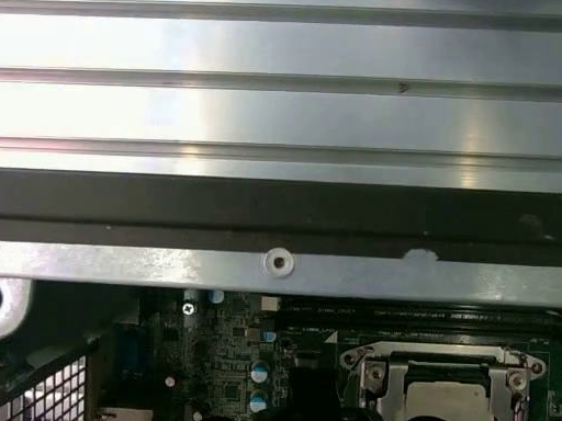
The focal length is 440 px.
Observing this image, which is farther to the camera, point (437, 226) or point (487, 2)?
point (487, 2)

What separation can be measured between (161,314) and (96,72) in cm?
14.1

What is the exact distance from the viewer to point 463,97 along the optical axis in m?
0.25

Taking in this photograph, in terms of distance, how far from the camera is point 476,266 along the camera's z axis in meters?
0.07

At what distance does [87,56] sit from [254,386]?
0.20 m

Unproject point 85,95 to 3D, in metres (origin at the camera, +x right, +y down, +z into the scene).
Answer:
(-0.111, -0.065, 0.248)

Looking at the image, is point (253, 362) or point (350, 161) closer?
point (253, 362)

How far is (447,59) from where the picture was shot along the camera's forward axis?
0.810ft

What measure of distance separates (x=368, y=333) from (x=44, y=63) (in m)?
0.23

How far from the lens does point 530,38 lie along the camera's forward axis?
0.806ft

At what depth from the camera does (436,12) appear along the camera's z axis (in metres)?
0.25

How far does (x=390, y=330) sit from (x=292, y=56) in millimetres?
158

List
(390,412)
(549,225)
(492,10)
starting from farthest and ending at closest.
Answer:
(492,10) > (390,412) > (549,225)

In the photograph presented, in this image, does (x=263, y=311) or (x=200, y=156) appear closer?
(x=263, y=311)

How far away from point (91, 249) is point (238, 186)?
2.7cm

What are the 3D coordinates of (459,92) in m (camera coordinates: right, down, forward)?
(0.102, -0.067, 0.248)

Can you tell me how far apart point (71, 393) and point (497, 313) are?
19.7 centimetres

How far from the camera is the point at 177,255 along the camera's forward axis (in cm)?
7.1

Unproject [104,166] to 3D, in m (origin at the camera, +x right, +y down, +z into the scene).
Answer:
(-0.099, -0.025, 0.245)

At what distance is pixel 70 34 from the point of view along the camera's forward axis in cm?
24.8

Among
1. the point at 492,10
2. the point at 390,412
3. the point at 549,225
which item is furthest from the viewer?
the point at 492,10

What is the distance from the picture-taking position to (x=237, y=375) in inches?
8.59

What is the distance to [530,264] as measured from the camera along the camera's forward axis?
70 mm
